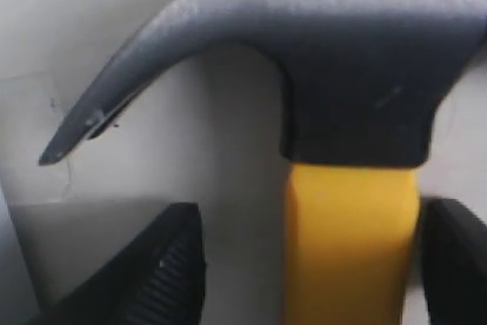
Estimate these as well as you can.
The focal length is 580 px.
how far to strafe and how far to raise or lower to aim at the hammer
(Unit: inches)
right: 0.3 inches, up: 1.9 inches

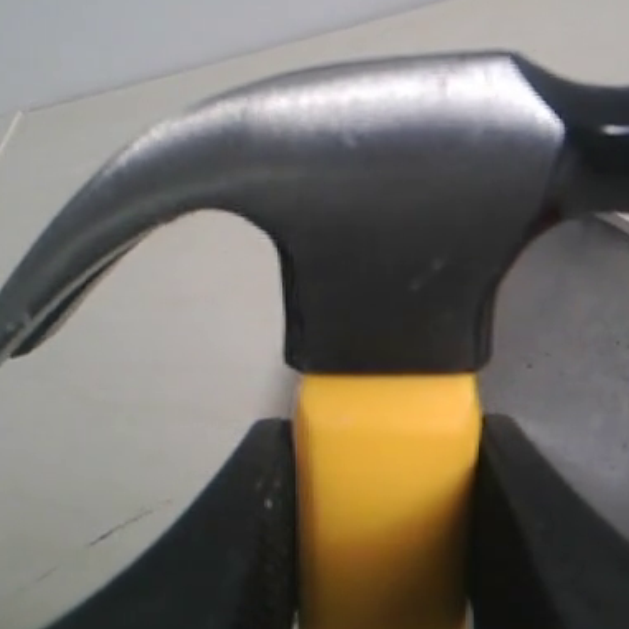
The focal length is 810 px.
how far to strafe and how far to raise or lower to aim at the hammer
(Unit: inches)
right: 0.0 inches, up: 2.0 inches

